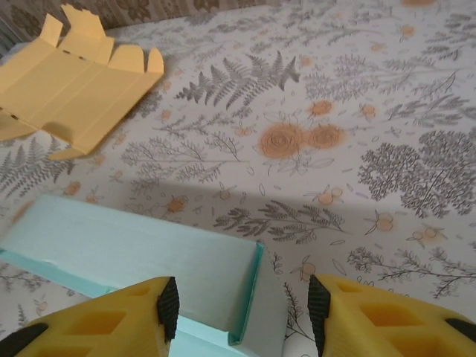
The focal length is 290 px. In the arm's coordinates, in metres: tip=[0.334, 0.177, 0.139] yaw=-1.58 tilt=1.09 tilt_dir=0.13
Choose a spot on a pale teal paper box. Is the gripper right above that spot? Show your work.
Pale teal paper box: pixel (97, 251)
Spot straight below the gripper: (270, 315)
Error right in the picture ≈ -0.081 m
Error up in the picture ≈ 0.031 m
Picture right, in the arm's axes = (cos(yaw), sin(yaw)) = (cos(-1.58), sin(-1.58)) = (-0.009, -1.000)
Picture up, in the arm's axes = (-sin(yaw), cos(yaw)) = (1.000, -0.009)
Move = error right × picture right + error up × picture up = -0.081 × (-0.009, -1.000) + 0.031 × (1.000, -0.009) = (0.032, 0.081) m
New position = tip + move = (0.334, 0.177) + (0.032, 0.081) = (0.366, 0.258) m
Length of the move = √(0.032² + 0.081²) = 0.087 m
Lined up (within 0.02 m)? 0.087 ≥ 0.02, so no
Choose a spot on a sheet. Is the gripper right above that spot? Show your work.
Sheet: pixel (306, 128)
Spot straight below the gripper: (270, 315)
Error right in the picture ≈ 0.037 m
Error up in the picture ≈ 0.182 m
Picture right, in the arm's axes = (cos(yaw), sin(yaw)) = (cos(-1.58), sin(-1.58)) = (-0.009, -1.000)
Picture up, in the arm's axes = (-sin(yaw), cos(yaw)) = (1.000, -0.009)
Move = error right × picture right + error up × picture up = 0.037 × (-0.009, -1.000) + 0.182 × (1.000, -0.009) = (0.182, -0.039) m
New position = tip + move = (0.334, 0.177) + (0.182, -0.039) = (0.516, 0.138) m
Length of the move = √(0.182² + (-0.039)²) = 0.186 m
Lined up (within 0.02 m)? 0.186 ≥ 0.02, so no
